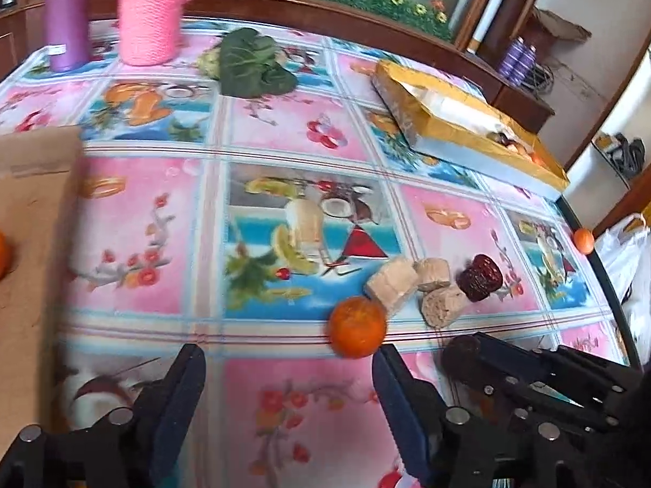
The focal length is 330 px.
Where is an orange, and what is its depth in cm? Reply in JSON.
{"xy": [357, 327], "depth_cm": 15.9}
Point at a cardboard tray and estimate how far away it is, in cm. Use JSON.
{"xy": [21, 201], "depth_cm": 17.4}
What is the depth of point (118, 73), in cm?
30.5
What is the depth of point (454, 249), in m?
0.25
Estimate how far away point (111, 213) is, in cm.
19.2
